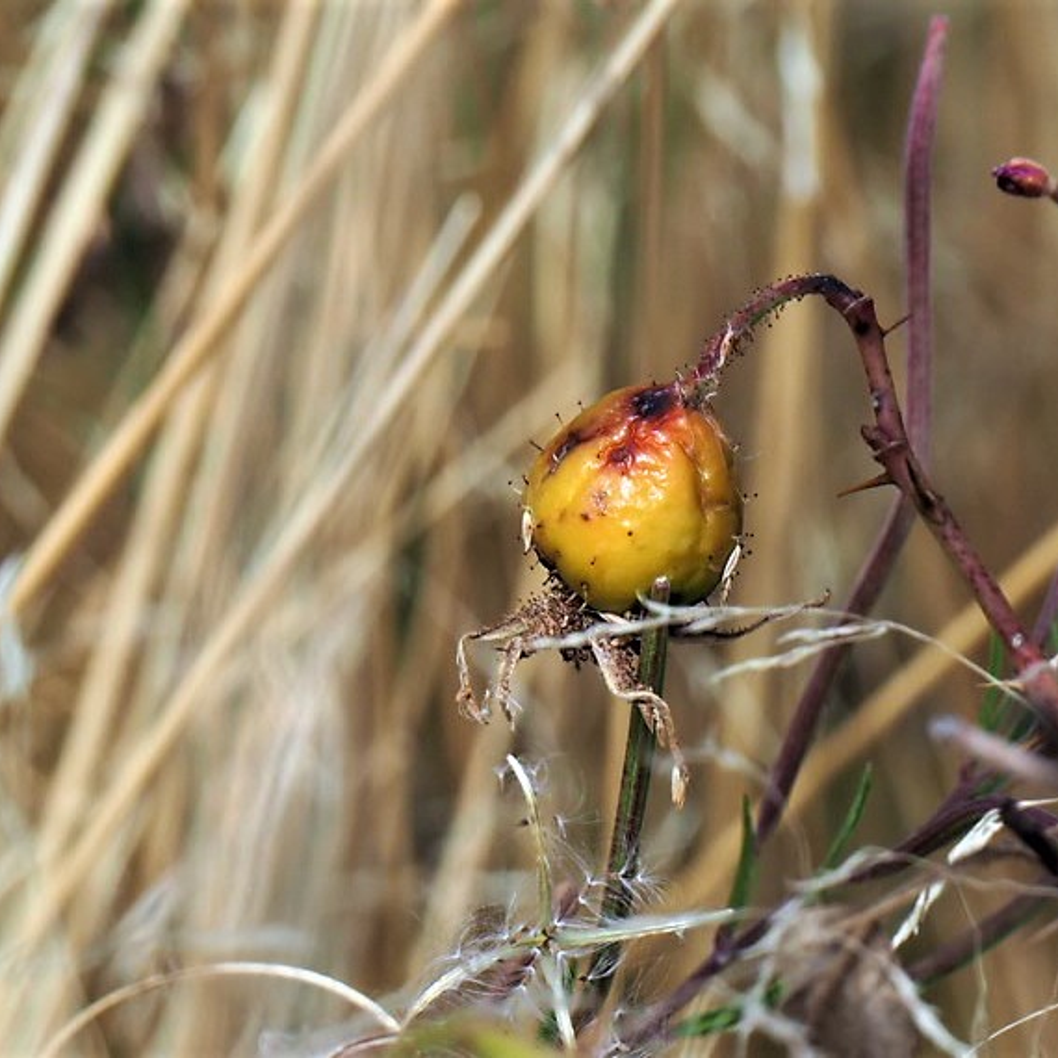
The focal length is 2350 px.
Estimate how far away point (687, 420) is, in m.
0.14
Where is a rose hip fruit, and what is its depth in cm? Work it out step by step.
Pixel: (635, 500)
Edges: (570, 589), (702, 407)
Apparent span = √((702 - 570)² + (589 - 407)²) = 225 px
Physical span ≈ 1.3 cm
Depth = focal length · physical span / apparent span = 2350 · 1.3 / 225 = 13.6 cm
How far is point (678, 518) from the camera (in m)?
0.14
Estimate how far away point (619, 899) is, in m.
0.15
